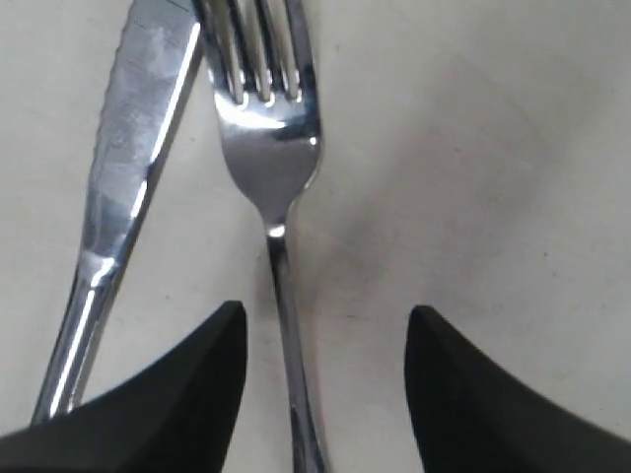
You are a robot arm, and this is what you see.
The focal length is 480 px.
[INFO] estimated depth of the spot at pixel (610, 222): 12.6 cm.
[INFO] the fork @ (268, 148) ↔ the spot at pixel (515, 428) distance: 8.3 cm.
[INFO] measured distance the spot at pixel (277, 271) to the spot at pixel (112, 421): 7.4 cm.
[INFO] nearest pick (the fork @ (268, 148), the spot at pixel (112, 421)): The spot at pixel (112, 421).
